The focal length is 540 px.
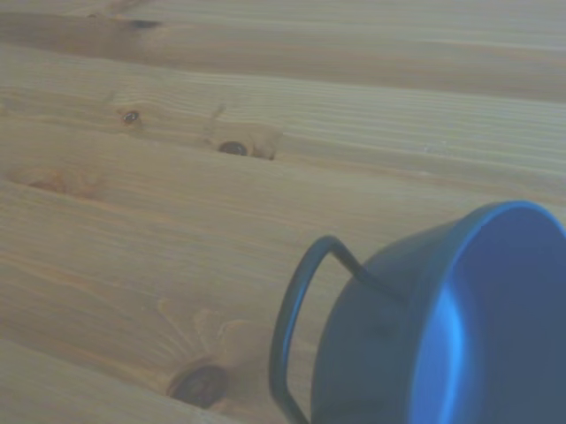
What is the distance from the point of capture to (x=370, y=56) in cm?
32.6

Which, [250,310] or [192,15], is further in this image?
[192,15]

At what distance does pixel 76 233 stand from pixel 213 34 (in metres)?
0.158

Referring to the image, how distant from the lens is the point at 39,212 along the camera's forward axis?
1.109 feet

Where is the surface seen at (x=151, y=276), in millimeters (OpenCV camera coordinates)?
(-71, 34, 299)

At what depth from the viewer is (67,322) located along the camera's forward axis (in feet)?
0.984

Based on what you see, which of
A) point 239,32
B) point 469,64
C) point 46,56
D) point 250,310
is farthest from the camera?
point 46,56

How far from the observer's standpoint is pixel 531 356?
22.4cm

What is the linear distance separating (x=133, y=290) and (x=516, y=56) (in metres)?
0.245

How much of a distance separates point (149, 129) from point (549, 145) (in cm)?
22.9

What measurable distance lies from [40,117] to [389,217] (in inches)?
9.76

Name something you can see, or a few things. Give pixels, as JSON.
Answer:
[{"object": "curved wire", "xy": [288, 315]}]

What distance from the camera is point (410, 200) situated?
0.921ft

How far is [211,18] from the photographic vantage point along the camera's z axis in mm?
373

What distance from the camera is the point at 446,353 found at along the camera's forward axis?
23.2cm

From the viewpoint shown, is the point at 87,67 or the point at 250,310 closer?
the point at 250,310

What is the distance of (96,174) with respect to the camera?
0.340 metres

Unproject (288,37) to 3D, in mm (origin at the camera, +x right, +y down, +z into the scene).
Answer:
(5, -113, 348)
